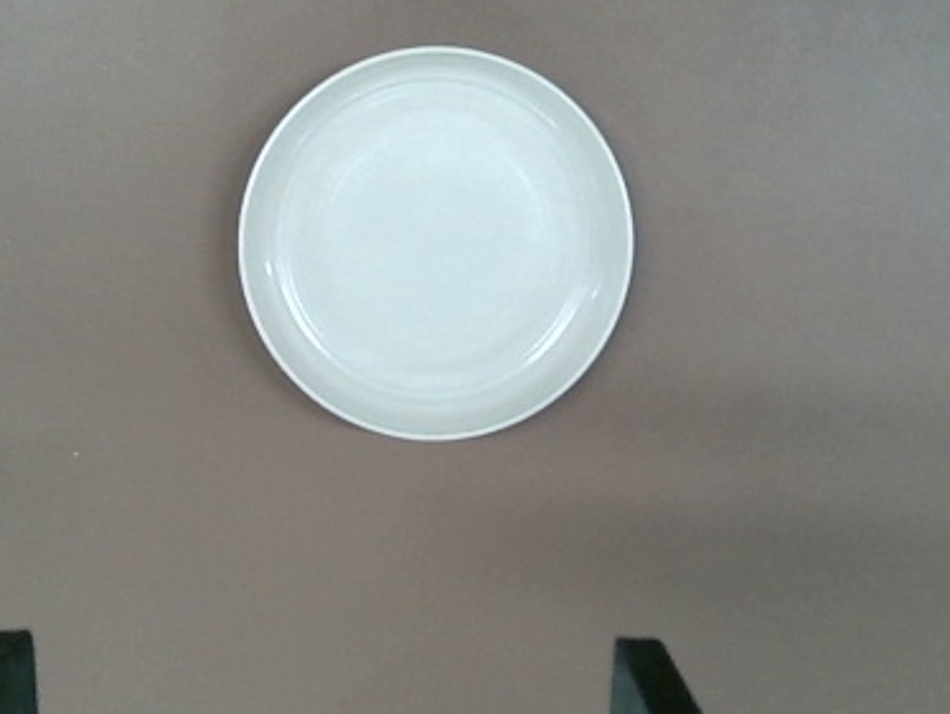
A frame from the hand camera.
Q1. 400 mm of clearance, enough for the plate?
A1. yes

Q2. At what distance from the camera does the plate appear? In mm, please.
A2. 510

